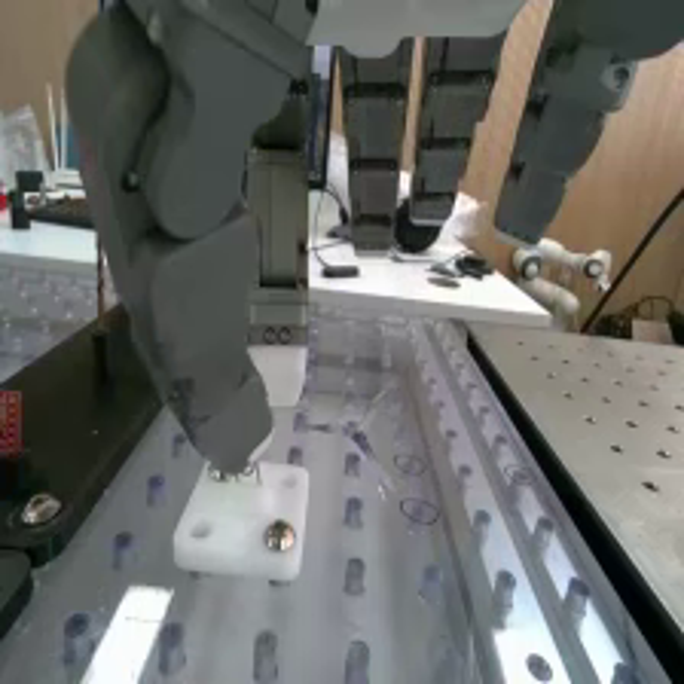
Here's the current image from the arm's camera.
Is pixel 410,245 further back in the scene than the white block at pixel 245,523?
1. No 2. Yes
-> 2
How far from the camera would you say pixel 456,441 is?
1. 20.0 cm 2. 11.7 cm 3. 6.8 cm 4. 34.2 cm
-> 1
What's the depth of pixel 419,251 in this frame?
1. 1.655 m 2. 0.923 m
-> 2
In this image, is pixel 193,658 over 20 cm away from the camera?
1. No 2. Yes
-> 1
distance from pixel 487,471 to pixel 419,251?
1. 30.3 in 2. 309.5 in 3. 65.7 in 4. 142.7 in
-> 1
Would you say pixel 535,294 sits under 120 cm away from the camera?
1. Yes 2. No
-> 2
